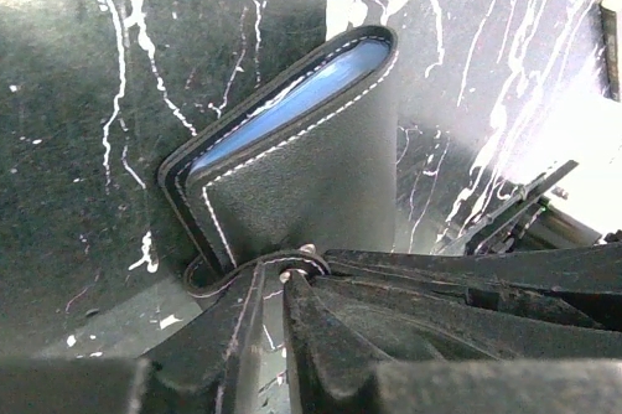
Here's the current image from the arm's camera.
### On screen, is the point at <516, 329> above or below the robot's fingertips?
below

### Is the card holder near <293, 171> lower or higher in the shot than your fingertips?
higher

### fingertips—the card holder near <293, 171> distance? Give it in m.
roughly 0.036 meters

